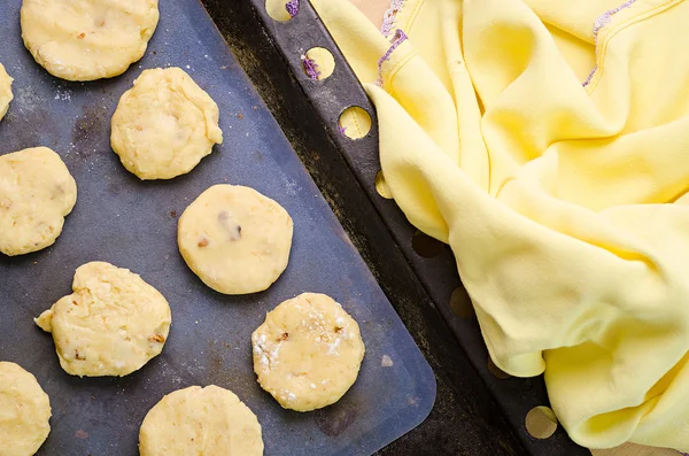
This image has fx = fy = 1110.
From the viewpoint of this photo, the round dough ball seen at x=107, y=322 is 22 inches away.
